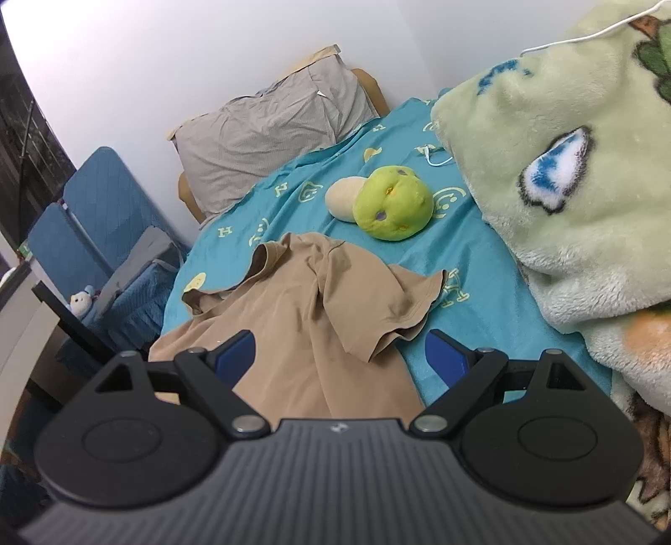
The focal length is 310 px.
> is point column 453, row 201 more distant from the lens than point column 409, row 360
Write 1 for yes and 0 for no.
1
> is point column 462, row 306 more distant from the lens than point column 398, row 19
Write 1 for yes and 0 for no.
0
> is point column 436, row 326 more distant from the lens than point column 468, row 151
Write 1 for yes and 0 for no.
1
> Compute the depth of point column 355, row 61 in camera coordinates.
1058 millimeters
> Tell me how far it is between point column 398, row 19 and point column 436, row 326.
1278 millimeters
